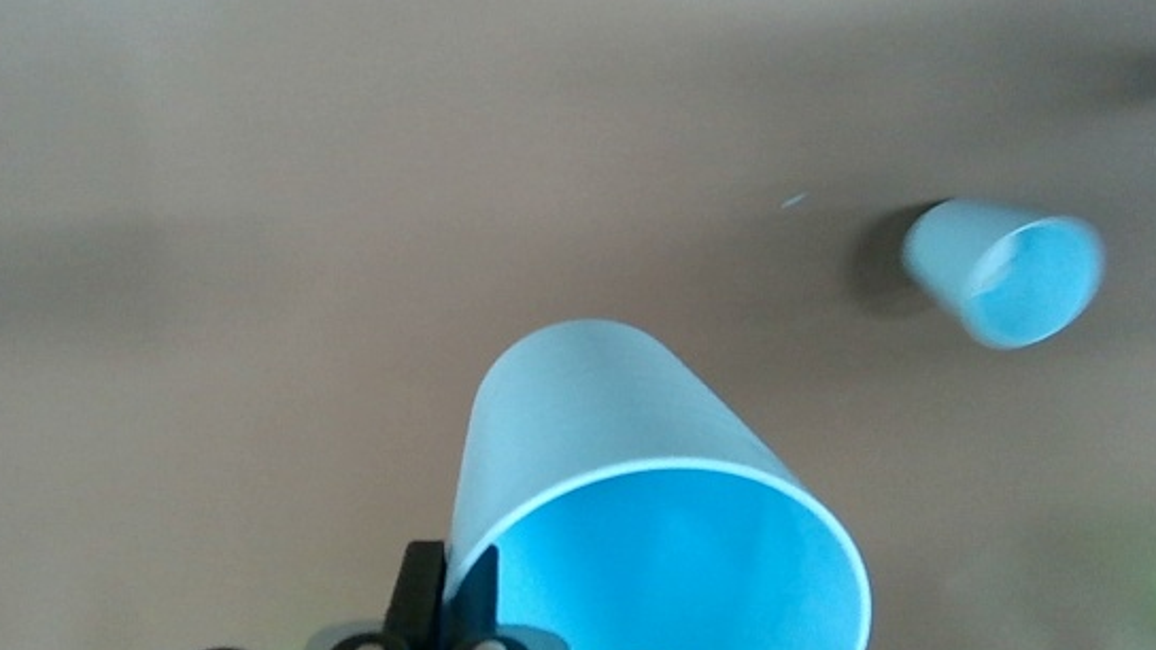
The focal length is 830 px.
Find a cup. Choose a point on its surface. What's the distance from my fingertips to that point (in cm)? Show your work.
Where the fingertips would meet: pixel (450, 619), depth ~ 16.4 cm
Cup: pixel (1016, 272), depth ~ 49.4 cm
Forward = object depth - fingertip depth = 49.4 - 16.4 = 33.0 cm
Right of the fingertips ~ 32.2 cm
Down from the fingertips ~ -8.4 cm
Total distance = sqrt(forward**2 + right**2 + down**2) = sqrt(33.0**2 + 32.2**2 + (-8.4)**2) = 46.9 cm
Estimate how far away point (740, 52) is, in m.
0.478
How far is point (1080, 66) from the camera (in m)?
0.503
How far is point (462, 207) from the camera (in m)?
0.497
